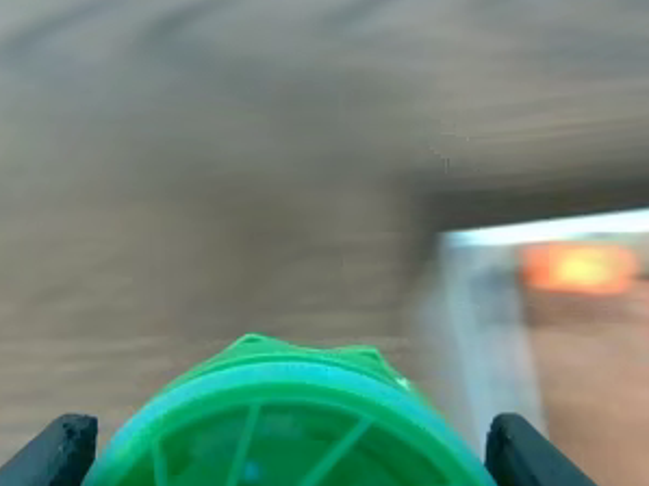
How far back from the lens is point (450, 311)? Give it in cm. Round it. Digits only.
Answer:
31
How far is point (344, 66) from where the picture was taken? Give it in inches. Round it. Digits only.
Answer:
16
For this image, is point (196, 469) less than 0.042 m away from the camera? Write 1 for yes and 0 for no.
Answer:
0
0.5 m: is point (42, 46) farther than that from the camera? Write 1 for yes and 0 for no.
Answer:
0
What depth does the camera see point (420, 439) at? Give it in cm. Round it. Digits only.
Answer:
8
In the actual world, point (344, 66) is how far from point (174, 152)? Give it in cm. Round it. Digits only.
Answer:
11
